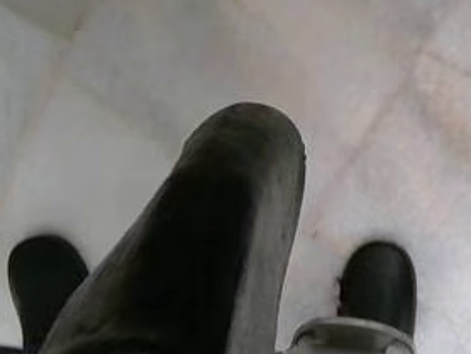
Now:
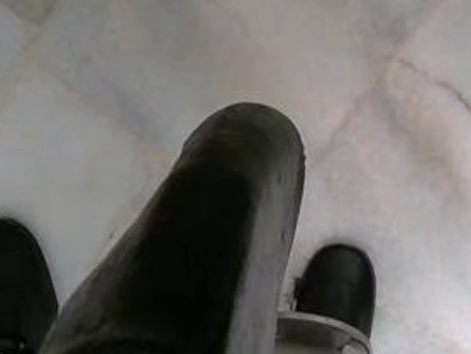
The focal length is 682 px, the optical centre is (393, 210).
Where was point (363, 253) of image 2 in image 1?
[402, 249]
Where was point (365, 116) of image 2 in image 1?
[396, 111]
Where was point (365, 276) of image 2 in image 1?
[405, 273]
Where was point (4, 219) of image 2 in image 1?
[46, 235]
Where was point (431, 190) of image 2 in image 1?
[467, 182]
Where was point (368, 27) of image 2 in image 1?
[395, 22]
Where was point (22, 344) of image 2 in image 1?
out of view
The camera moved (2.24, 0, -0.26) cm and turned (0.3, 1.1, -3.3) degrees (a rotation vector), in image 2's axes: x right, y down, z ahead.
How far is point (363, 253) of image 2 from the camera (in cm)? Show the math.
Match in image 1: (402, 249)
Lens distortion: small
With the camera's turn undone = (402, 249) rotated by (-0.3, -1.1, 3.3) degrees = (387, 253)
Shift in x = 387 − 363 = 24 px
Pixels from centre = 387 − 393 = -6 px
Depth = (focal length × move right − pixels from centre × move ahead) ÷ shift = (682 × 2.24 − (-6) × (-0.26)) ÷ 24 = (1527.68 − 1.56) ÷ 24 = 1526.12 ÷ 24 = 63.6 cm
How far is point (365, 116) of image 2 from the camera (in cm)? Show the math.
Match in image 1: (396, 111)
Lens distortion: small
With the camera's turn undone = (396, 111) rotated by (-0.3, -1.1, 3.3) degrees = (389, 115)
Shift in x = 389 − 365 = 24 px
Pixels from centre = 389 − 393 = -4 px
Depth = (focal length × move right − pixels from centre × move ahead) ÷ shift = (682 × 2.24 − (-4) × (-0.26)) ÷ 24 = (1527.68 − 1.04) ÷ 24 = 1526.64 ÷ 24 = 63.6 cm
